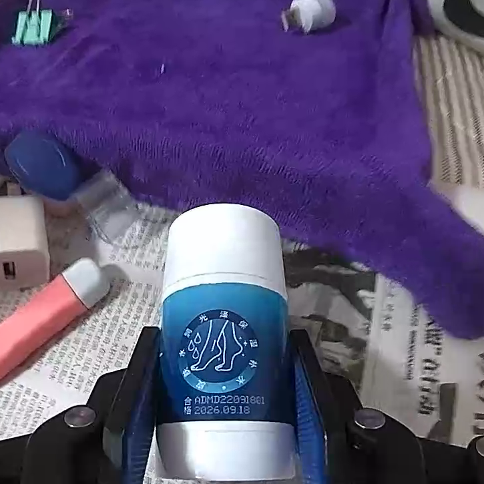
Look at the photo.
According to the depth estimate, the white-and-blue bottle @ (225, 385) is 85 mm from the camera.
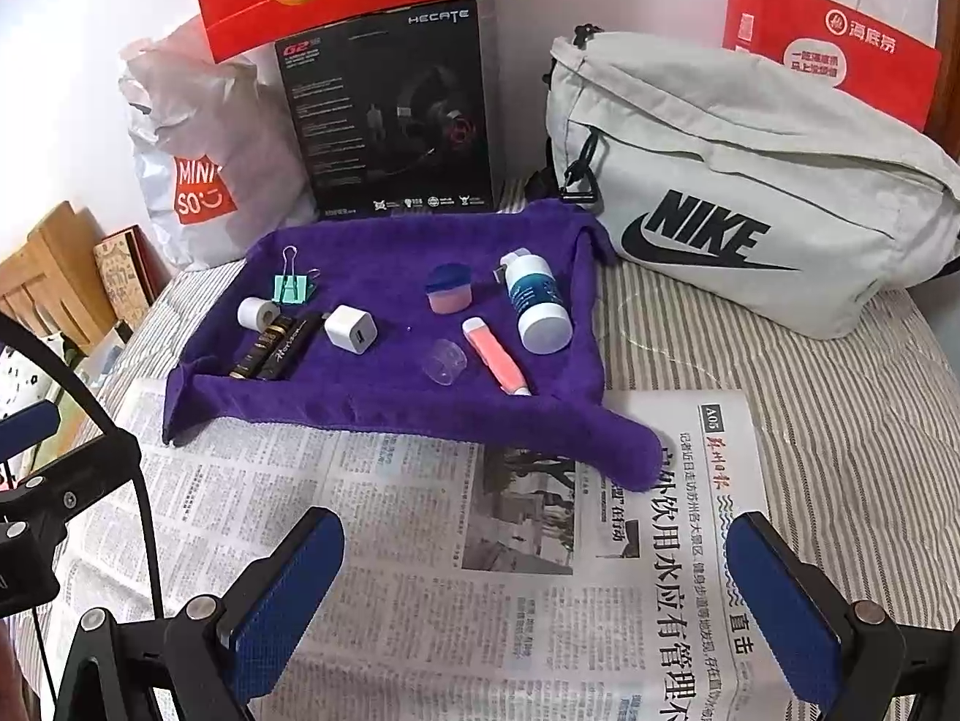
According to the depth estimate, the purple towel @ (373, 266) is 395 mm from the camera.
